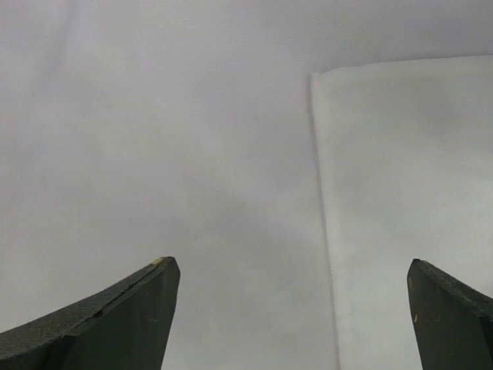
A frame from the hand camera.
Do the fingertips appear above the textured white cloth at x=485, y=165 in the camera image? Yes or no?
no
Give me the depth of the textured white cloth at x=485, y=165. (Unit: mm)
249 mm
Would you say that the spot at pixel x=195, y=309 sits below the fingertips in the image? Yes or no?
yes
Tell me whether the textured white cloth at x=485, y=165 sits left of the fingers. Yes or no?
no
